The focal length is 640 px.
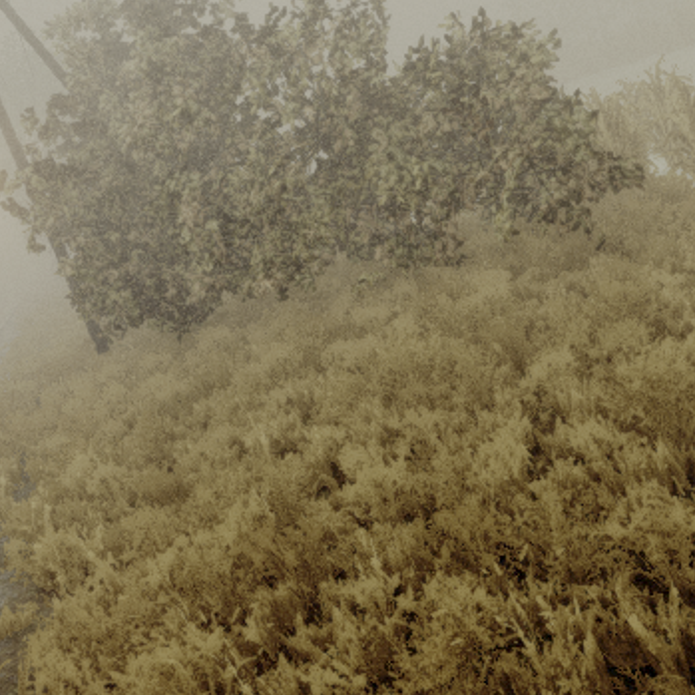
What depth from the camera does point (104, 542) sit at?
19.8 ft

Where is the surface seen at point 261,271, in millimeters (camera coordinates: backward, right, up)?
(-9420, -1307, 1159)

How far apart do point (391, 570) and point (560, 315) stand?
3235 millimetres

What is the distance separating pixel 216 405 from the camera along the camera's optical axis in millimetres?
7621

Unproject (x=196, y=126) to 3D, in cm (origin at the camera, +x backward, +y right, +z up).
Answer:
(-923, -229, 334)

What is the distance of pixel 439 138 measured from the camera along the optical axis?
938 centimetres

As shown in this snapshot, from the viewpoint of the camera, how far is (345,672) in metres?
3.44

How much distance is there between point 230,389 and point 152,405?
174cm

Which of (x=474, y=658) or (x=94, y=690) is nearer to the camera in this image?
(x=474, y=658)

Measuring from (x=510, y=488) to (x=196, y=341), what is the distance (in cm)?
871

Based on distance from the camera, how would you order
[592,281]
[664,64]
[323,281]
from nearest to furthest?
[592,281]
[323,281]
[664,64]

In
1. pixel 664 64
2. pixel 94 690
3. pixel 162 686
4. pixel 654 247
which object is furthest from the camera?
pixel 664 64

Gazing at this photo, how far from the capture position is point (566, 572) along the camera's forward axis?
381 cm

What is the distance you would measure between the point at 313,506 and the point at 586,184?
584cm

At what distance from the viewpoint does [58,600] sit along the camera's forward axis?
5.53 metres

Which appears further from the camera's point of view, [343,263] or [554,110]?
[343,263]

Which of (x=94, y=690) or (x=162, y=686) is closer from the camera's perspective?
(x=162, y=686)

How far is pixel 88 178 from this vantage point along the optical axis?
11093 millimetres

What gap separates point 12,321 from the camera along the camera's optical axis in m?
34.5

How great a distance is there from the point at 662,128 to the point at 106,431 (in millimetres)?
10662

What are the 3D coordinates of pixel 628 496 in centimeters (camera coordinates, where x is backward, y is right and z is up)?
(-397, 165, -87)

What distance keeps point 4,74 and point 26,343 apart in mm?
22328

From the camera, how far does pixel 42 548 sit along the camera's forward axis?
556 centimetres
